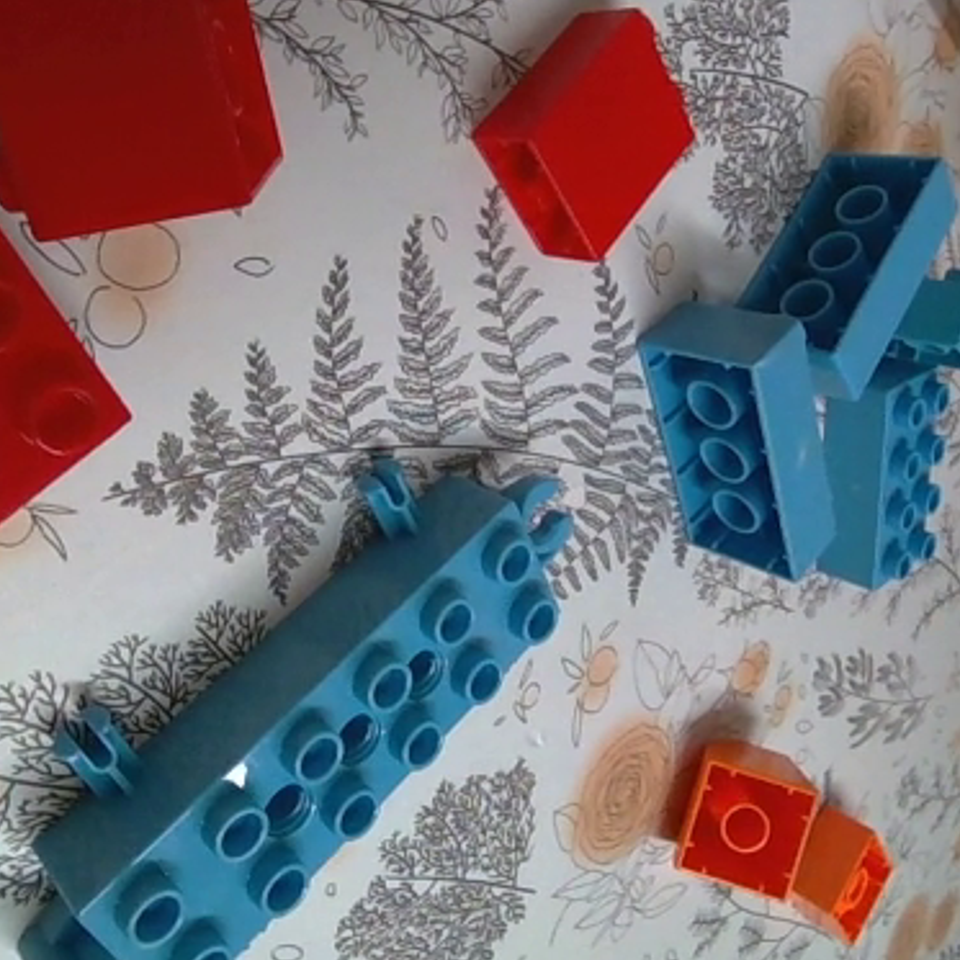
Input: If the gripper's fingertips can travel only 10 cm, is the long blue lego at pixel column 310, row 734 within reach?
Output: Yes.
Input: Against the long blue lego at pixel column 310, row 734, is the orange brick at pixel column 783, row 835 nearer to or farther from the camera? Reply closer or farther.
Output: Farther.
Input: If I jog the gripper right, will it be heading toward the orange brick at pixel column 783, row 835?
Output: Yes.
